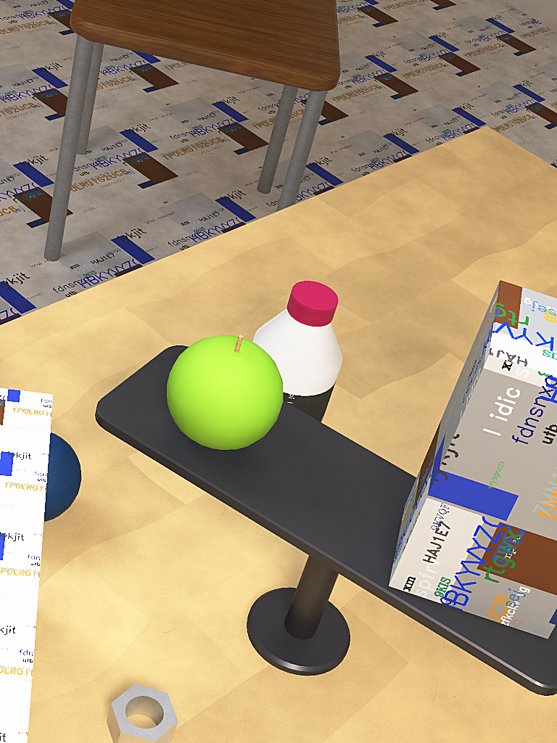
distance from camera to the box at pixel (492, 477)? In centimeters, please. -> 61.2
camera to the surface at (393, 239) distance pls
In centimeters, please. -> 115.8
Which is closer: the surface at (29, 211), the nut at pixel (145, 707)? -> nut at pixel (145, 707)
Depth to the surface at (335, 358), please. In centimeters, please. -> 82.6
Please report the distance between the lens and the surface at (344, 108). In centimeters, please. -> 304.0
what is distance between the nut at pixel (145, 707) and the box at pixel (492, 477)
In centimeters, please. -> 23.9
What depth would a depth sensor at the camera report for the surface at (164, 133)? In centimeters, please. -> 275.1
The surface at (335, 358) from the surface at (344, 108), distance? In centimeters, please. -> 229.8
